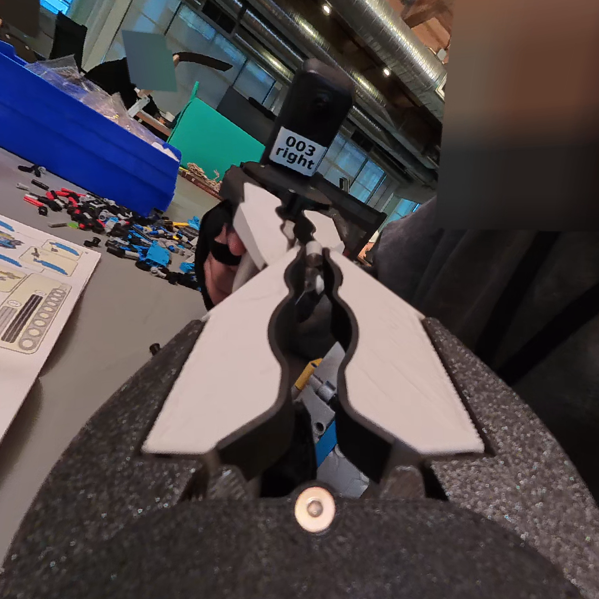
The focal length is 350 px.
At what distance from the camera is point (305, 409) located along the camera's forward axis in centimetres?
19.0

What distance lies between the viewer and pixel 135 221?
0.48 meters

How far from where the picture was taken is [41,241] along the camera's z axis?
1.021ft

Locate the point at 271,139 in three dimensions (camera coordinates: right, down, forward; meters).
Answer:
(-0.021, -0.126, 0.269)

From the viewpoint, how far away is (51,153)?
46.7 cm

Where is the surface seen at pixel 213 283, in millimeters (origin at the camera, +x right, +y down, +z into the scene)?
(-67, -14, 280)

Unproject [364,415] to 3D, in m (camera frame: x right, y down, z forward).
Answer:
(0.013, 0.023, 0.070)

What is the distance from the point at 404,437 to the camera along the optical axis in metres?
0.07

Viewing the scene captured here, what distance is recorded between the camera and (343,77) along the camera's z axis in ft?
0.76

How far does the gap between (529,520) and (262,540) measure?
4.1cm

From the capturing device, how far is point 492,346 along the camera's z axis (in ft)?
0.94

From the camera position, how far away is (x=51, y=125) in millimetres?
450

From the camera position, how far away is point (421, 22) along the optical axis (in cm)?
339.5

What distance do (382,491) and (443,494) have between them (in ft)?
0.04
